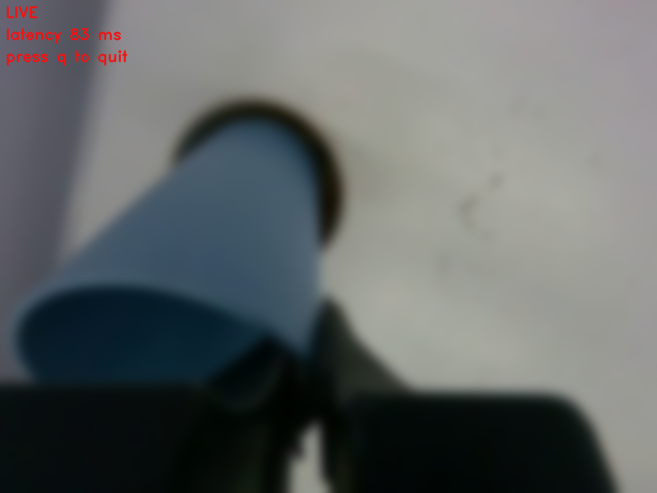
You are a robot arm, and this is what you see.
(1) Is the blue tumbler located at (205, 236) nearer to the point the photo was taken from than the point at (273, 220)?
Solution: Yes.
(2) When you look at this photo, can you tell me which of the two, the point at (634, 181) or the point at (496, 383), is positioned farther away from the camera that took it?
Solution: The point at (496, 383).
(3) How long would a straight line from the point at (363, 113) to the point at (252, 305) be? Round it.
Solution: Roughly 0.24 m.
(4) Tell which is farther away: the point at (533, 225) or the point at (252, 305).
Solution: The point at (533, 225).
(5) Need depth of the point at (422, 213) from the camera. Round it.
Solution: Roughly 0.31 m.
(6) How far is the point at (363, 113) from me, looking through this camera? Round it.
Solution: Roughly 0.30 m.
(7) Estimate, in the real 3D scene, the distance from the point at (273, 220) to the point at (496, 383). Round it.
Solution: Roughly 0.30 m.
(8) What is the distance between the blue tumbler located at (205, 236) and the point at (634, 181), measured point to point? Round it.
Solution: Roughly 0.32 m.
